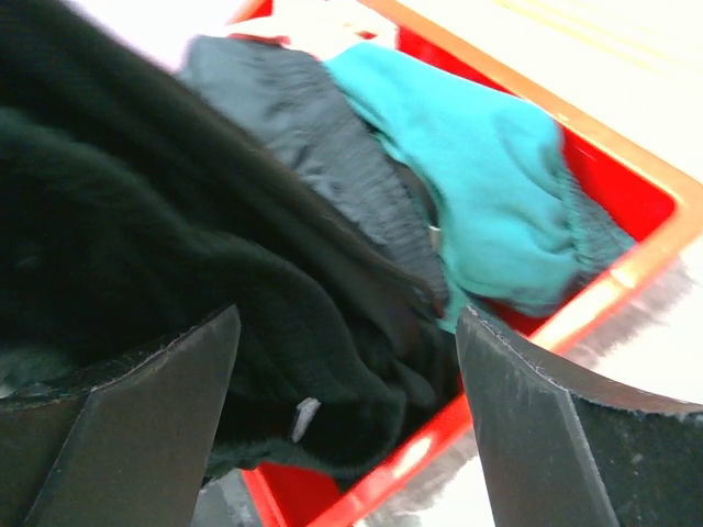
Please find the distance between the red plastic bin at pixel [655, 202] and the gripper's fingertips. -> 17.8 cm
